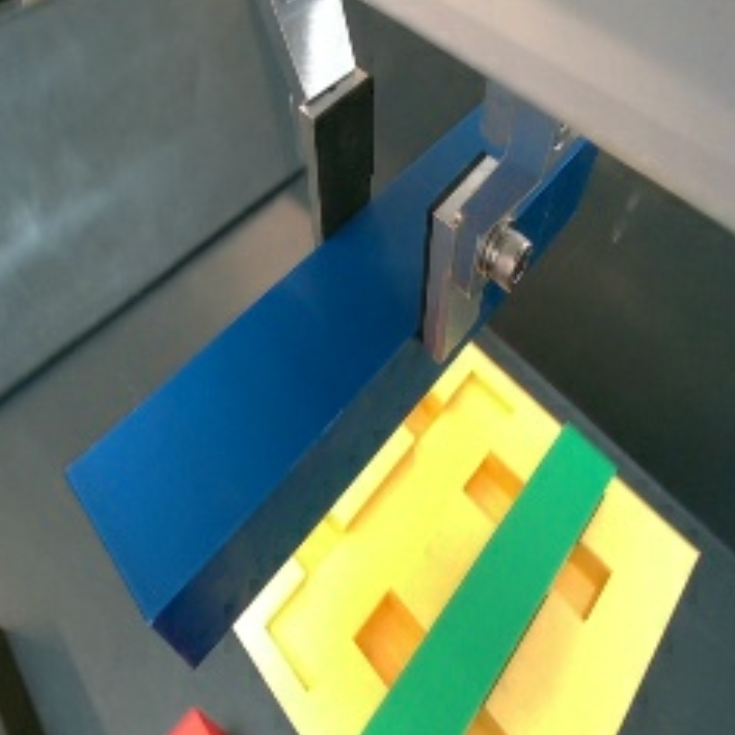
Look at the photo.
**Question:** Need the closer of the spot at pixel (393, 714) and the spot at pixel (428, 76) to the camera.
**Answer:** It's the spot at pixel (393, 714).

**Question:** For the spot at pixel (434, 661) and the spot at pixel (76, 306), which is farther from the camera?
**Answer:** The farther one is the spot at pixel (76, 306).

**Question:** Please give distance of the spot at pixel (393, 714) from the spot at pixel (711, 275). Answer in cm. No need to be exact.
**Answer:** roughly 28 centimeters

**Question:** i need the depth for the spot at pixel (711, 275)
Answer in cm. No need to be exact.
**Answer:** It's about 31 centimeters away.

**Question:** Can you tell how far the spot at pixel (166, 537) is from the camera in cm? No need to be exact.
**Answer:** Its depth is about 11 centimeters.

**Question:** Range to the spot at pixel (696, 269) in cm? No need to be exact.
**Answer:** Maybe 32 centimeters.

